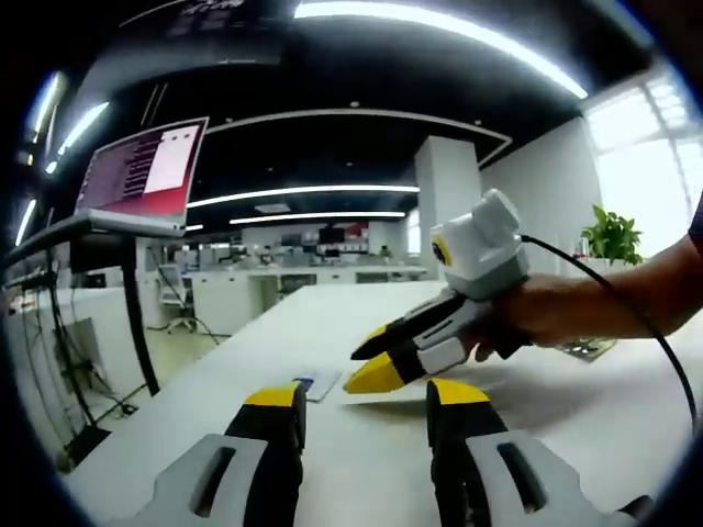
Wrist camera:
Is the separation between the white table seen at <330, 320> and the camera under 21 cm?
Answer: no
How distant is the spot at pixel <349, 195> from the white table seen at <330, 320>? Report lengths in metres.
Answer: 4.94 m
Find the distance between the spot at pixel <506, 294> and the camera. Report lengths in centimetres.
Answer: 16 cm
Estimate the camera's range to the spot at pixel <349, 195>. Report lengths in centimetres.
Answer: 501 cm
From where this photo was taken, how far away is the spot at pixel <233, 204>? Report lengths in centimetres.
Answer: 478 cm
